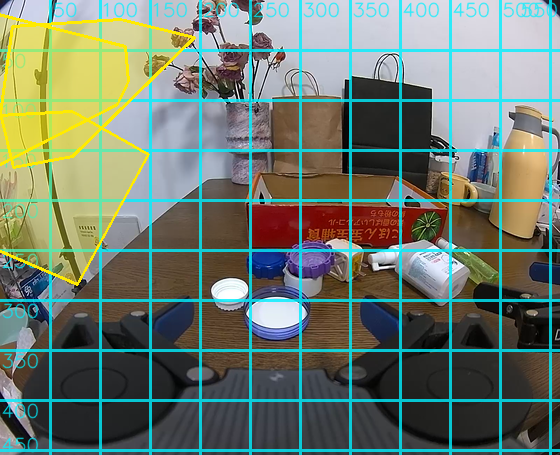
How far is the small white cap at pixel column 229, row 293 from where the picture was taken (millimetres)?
Approximately 281 millimeters

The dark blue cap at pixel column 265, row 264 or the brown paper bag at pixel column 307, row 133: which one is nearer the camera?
The dark blue cap

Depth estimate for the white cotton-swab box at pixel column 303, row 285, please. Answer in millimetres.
Approximately 292 millimeters

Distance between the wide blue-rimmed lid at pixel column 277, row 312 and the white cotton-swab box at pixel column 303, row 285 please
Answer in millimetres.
Approximately 44 millimeters

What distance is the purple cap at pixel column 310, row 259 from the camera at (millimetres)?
Approximately 297 millimeters

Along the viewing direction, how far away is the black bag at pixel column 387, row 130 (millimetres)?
Approximately 664 millimeters

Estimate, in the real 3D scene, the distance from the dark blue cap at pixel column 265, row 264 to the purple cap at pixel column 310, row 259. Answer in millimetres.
Approximately 65 millimeters

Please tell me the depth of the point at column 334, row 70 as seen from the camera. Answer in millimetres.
Approximately 702 millimeters

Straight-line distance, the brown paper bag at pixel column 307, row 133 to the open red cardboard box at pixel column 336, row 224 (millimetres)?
Approximately 452 millimeters

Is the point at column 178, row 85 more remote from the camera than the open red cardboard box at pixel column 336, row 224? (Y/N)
Y

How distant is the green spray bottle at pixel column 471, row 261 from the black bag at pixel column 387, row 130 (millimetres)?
Approximately 493 millimeters

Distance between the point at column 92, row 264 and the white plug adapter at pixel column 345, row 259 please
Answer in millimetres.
Approximately 1339 millimeters

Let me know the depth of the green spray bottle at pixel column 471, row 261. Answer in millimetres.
Approximately 308 millimeters

